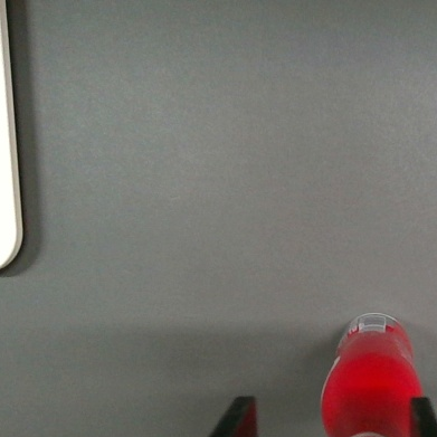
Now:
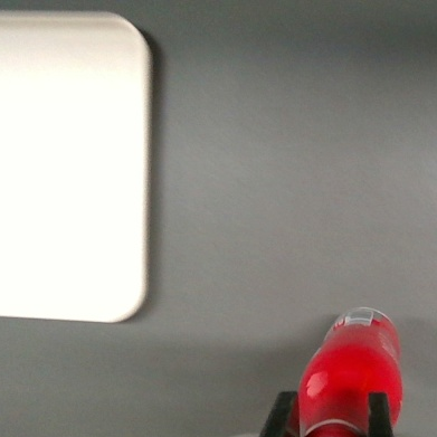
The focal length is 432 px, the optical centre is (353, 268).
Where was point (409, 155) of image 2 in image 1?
[330, 60]
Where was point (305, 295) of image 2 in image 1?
[215, 233]
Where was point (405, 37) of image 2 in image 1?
out of view
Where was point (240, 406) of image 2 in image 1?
[148, 365]
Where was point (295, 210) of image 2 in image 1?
[198, 132]
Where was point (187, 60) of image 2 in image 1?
out of view
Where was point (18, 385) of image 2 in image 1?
out of view
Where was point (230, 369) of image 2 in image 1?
[134, 323]
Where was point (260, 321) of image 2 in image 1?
[165, 265]
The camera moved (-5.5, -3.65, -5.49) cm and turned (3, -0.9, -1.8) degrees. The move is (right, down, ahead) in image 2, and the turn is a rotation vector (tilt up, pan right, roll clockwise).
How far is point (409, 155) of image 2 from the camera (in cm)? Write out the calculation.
Match in image 1: (330, 60)
Lens distortion: small
With the camera's turn undone = (330, 60) rotated by (-3, 0.9, 1.8) degrees = (343, 87)
Disparity in y = 87 - 155 = -68 px
Pixels from centre = 87 - 268 = -181 px
Depth = (focal length · move down - pixels from centre · move ahead) / disparity = (432 · (-3.65) - (-181) · (-5.49)) / (-68) = (-1576.8 - 993.69) / (-68) = -2570.49 / (-68) = 37.8 cm
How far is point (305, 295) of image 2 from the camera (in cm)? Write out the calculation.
Match in image 1: (215, 233)
Lens distortion: small
With the camera's turn undone = (215, 233) rotated by (-3, 0.9, 1.8) degrees = (224, 252)
Disparity in x = 224 - 305 = -81 px
Pixels from centre = 224 - 353 = -129 px
Depth = (focal length · move right - pixels from centre · move ahead) / disparity = (432 · (-5.5) - (-129) · (-5.49)) / (-81) = (-2376 - 708.21) / (-81) = -3084.21 / (-81) = 38.1 cm
